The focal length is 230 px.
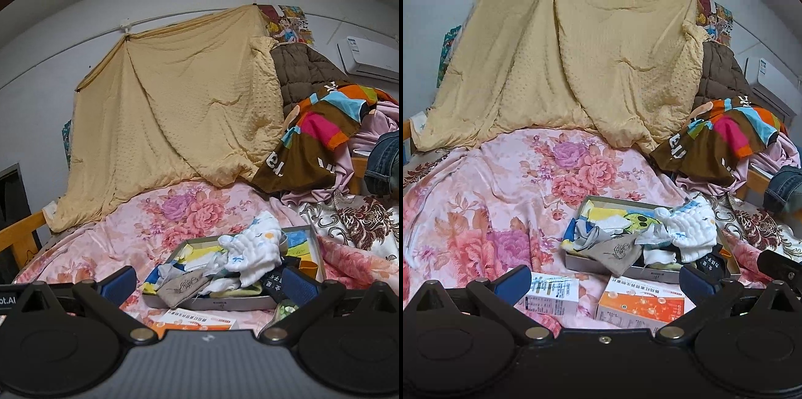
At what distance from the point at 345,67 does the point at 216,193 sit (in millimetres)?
1432

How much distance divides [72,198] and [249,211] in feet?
2.672

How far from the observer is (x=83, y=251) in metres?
0.561

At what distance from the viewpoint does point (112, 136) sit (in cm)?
112.9

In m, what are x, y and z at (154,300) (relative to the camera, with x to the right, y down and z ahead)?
(-0.090, 0.197, 0.414)

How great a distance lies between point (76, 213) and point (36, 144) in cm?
94.6

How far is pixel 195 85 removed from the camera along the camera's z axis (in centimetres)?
114.7

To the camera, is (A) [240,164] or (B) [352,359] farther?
(A) [240,164]

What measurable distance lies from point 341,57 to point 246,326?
1.852 m

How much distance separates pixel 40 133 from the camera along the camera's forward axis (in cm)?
129.6

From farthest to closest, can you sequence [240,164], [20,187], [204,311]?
1. [20,187]
2. [240,164]
3. [204,311]

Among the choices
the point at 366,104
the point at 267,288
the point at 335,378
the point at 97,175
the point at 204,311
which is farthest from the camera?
the point at 97,175

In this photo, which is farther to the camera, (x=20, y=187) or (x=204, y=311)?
(x=20, y=187)

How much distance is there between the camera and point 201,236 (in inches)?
28.75

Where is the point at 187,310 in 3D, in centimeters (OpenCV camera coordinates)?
(-2.1, 18.5, 34.8)

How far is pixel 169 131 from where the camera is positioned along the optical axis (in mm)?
1068

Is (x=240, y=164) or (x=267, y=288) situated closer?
(x=267, y=288)

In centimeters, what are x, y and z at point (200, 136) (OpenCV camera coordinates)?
(0.1, -30.5, 106.9)

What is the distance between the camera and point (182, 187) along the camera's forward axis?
3.011 feet

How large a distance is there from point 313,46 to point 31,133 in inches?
83.74

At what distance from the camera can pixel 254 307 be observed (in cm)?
34.0

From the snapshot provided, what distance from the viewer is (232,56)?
43.75 inches

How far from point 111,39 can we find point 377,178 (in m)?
1.652
